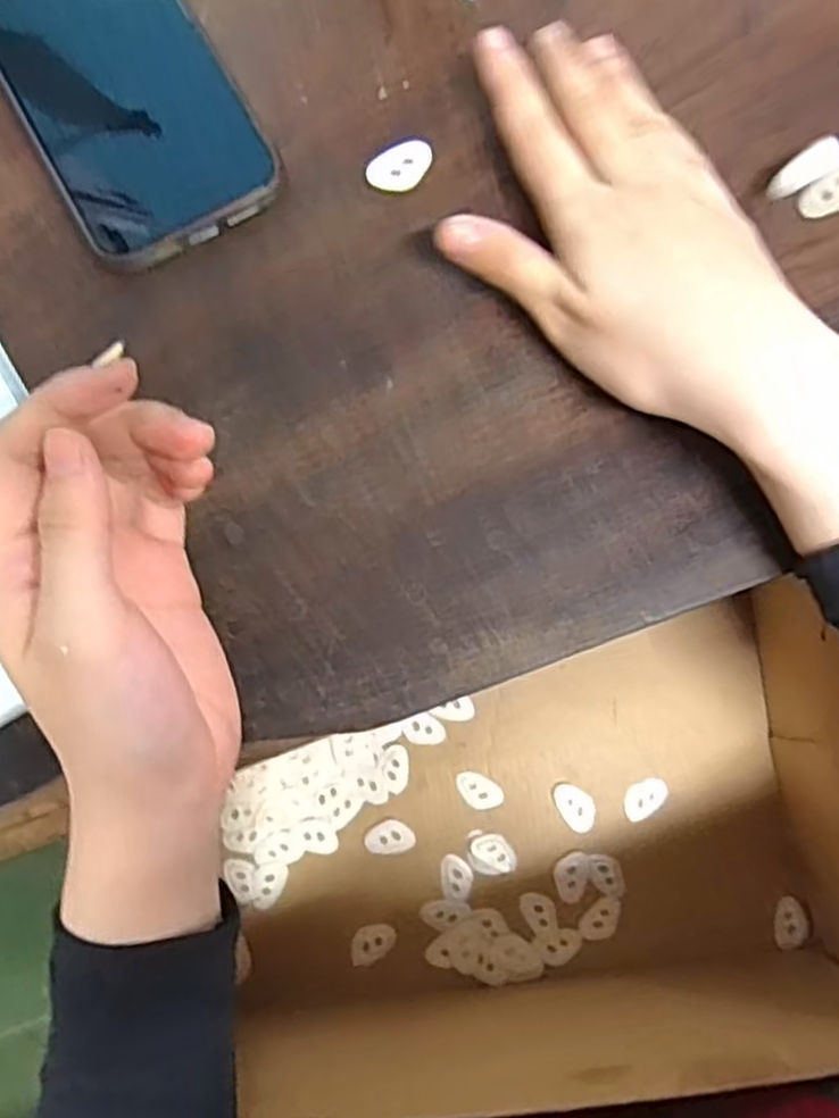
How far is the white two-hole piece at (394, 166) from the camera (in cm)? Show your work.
Edge pixels: (366, 167), (431, 166)
Actual size ≈ 2.5 cm
Size in the image = √((431 − 366)² + (167 − 166)²) = 65 px
Focal length ≈ 850 px
Distance from the camera = focal length × actual size / size in the image = 850 × 2.5 / 65 = 32.7 cm
